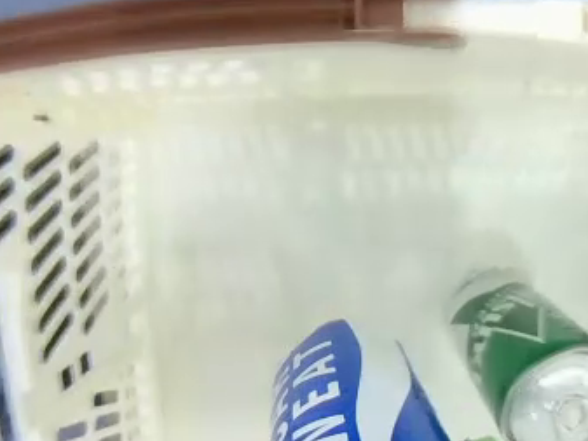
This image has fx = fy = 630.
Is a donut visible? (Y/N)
N
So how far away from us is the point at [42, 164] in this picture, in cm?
about 23.6 centimeters
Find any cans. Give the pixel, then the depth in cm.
[546, 368], 20.1 centimeters
